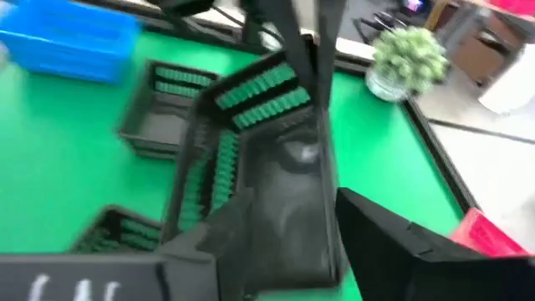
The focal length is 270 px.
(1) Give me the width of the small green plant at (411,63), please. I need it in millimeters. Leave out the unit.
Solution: 139
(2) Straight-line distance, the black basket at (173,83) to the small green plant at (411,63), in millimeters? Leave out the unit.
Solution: 421
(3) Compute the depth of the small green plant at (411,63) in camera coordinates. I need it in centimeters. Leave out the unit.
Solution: 49.8
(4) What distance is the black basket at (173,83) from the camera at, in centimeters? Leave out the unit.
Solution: 40.6
